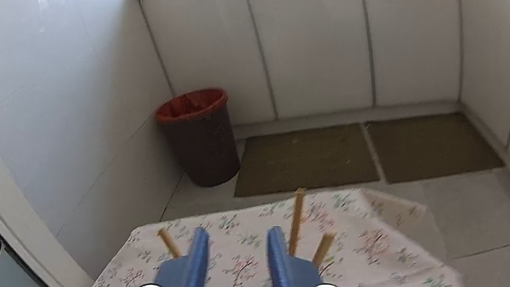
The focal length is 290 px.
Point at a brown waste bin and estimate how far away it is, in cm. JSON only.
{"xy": [194, 120], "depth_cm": 91.2}
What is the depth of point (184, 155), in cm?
102.6
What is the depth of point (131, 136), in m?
0.89
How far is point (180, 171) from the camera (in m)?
1.19
